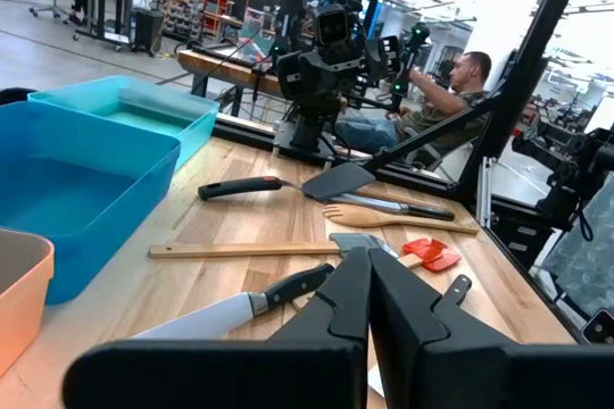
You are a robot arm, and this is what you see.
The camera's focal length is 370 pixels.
For someone standing behind the camera and looking the same way, is the orange bin near 10,253 to their left or right?
Answer: left
If the gripper pushed the white blade near 207,323 sideways away from itself, which way would the white blade near 207,323 slide, left or right, from the camera's view?
Answer: left
